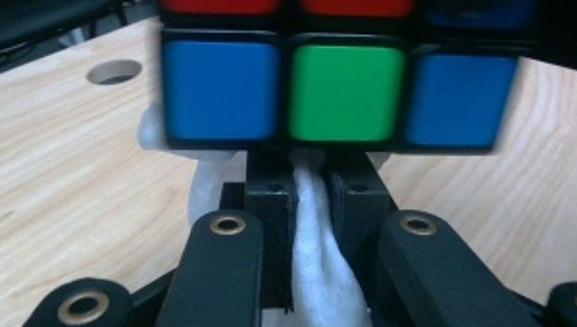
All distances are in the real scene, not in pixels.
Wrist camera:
The distance separating the spot at (391, 220) and the spot at (185, 237) is roughly 6.2 in.
distance from the spot at (0, 110) to the spot at (150, 75) is roughly 4.8 in
Along the camera's viewing axis, the spot at (185, 237) is 8.8 in out.
From where the picture was taken, the spot at (202, 104) is about 2.1 in away.
The depth of the spot at (0, 110) is 12.5 in.
Looking at the spot at (122, 179) and the spot at (150, 75), the camera sits closer to the spot at (122, 179).
In camera coordinates, the spot at (349, 224) has a depth of 3.7 in.
The z-distance from the camera to the spot at (391, 220) is 3.5 in.
